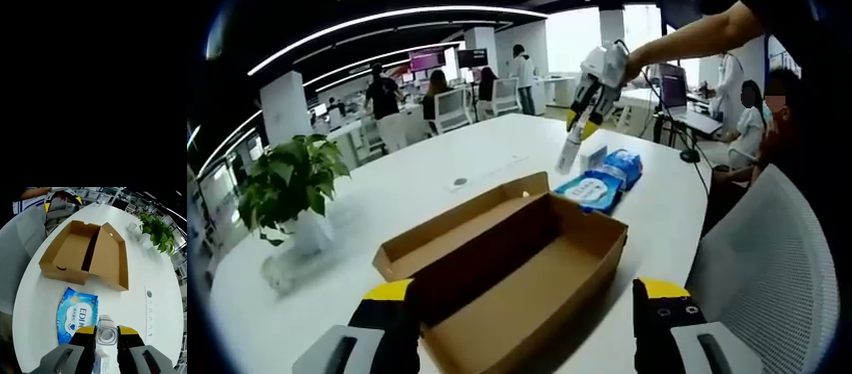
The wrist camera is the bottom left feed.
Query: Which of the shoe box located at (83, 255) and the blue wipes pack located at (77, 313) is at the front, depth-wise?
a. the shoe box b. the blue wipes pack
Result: b
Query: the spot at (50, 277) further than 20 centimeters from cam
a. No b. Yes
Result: b
